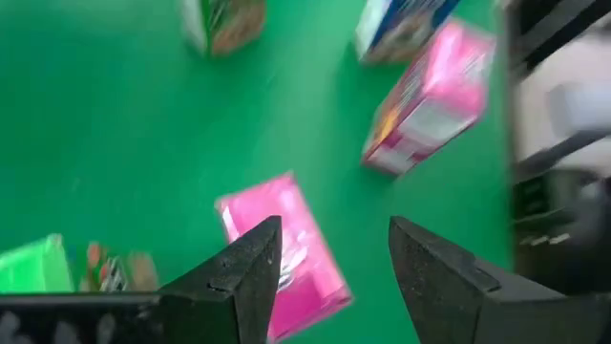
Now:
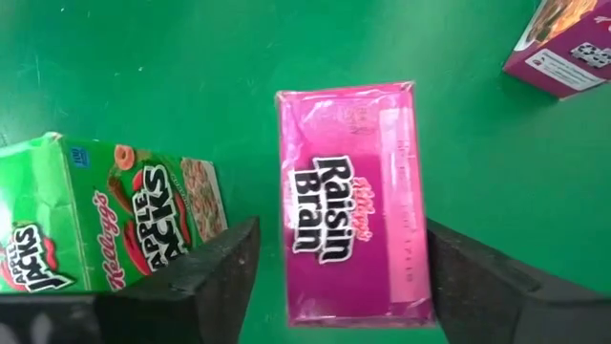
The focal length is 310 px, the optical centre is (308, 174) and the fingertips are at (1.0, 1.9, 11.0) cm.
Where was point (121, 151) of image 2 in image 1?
[93, 248]
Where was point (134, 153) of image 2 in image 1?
[100, 249]
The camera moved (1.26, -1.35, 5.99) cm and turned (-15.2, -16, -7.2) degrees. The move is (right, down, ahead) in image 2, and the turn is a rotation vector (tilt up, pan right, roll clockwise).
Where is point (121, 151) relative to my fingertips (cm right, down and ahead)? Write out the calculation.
Same point in image 1: (93, 248)
Lens distortion: small
With the camera's turn undone = (93, 248) rotated by (15.2, 16, 7.2) degrees = (204, 142)
Shift in x = 204 − 121 = 83 px
Pixels from centre = 204 − 308 = -104 px
Depth = (focal length × move right − pixels from centre × move ahead) / shift = (310 × 1.26 − (-104) × 5.99) / 83 = (390.6 − (-622.96)) / 83 = 1013.56 / 83 = 12.2 cm
Right of the camera = (x − centre x) × depth / focal length = (121 − 308) × 12.2 / 310 = -7.4 cm
Down from the camera = (y − centre y) × depth / focal length = (151 − 174) × 12.2 / 310 = -0.9 cm
Offset = (right, down, depth) − fingertips = (-7.4, -0.9, 12.2) − (1.0, 1.9, 11.0) = (-8.4, -2.8, 1.2) cm
Would the fingertips close on that exact spot? no
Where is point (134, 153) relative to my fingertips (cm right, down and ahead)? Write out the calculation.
Same point in image 1: (100, 249)
Lens distortion: small
With the camera's turn undone = (100, 249) rotated by (15.2, 16, 7.2) degrees = (209, 143)
Shift in x = 209 − 134 = 75 px
Pixels from centre = 209 − 308 = -99 px
Depth = (focal length × move right − pixels from centre × move ahead) / shift = (310 × 1.26 − (-99) × 5.99) / 75 = (390.6 − (-593.01)) / 75 = 983.61 / 75 = 13.1 cm
Right of the camera = (x − centre x) × depth / focal length = (134 − 308) × 13.1 / 310 = -7.4 cm
Down from the camera = (y − centre y) × depth / focal length = (153 − 174) × 13.1 / 310 = -0.9 cm
Offset = (right, down, depth) − fingertips = (-7.4, -0.9, 13.1) − (1.0, 1.9, 11.0) = (-8.4, -2.8, 2.1) cm
Would the fingertips close on that exact spot? no
